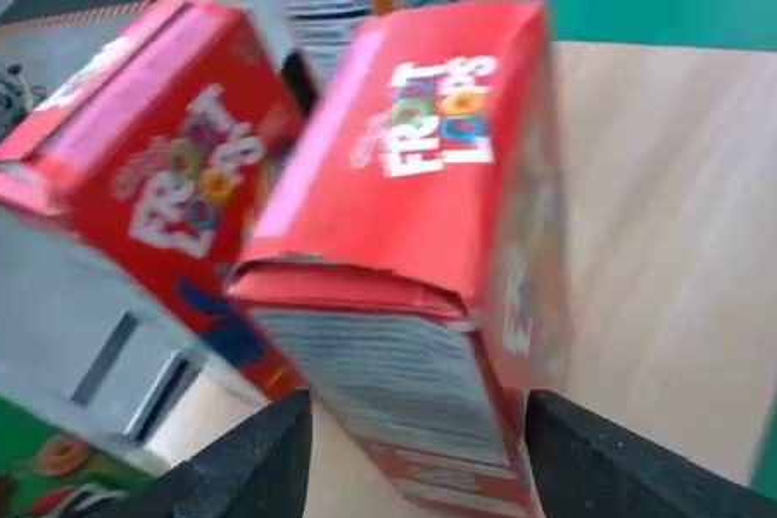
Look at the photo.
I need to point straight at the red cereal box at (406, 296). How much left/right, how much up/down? Left by 5 mm, up by 31 mm
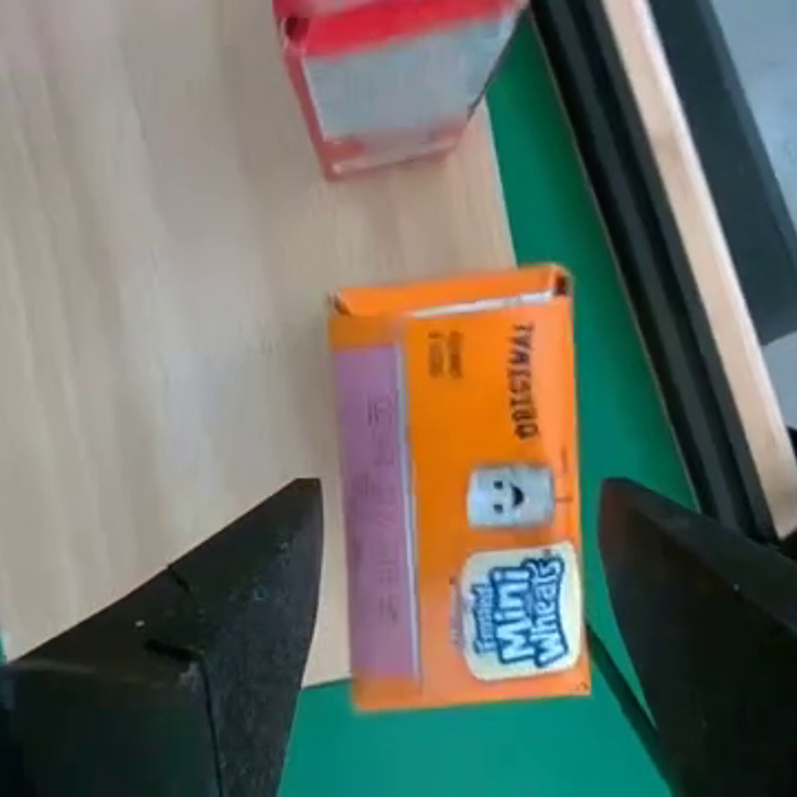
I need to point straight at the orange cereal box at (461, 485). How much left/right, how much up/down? Left by 3 mm, up by 2 mm
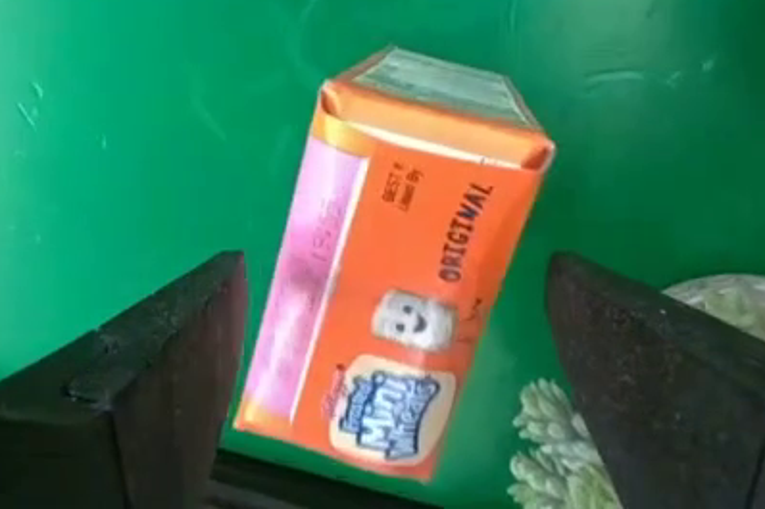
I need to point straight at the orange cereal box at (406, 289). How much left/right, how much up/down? Right by 1 mm, down by 2 mm
